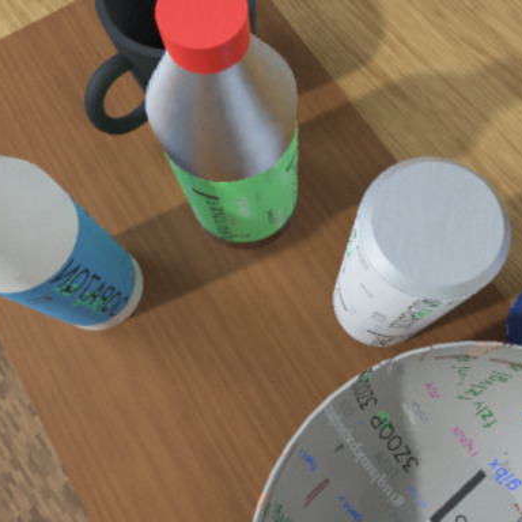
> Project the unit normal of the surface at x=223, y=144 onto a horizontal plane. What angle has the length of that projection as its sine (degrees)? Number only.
60
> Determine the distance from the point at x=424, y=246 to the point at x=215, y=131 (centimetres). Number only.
8.9
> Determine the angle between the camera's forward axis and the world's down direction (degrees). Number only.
17
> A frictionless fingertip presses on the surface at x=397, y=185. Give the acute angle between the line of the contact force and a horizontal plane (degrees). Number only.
90
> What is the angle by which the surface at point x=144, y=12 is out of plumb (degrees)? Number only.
5
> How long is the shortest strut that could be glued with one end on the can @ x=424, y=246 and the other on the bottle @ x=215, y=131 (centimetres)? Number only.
4.3
